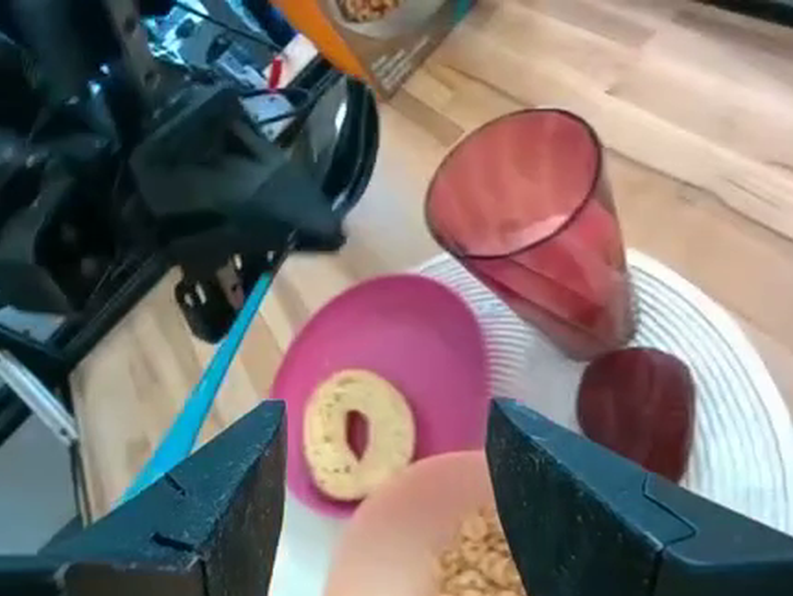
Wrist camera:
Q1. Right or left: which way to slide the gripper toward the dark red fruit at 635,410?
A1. Right.

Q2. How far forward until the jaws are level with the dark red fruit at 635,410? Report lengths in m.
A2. 0.186 m.

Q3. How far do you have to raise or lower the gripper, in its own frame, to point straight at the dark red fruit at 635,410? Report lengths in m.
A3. 0.095 m down.

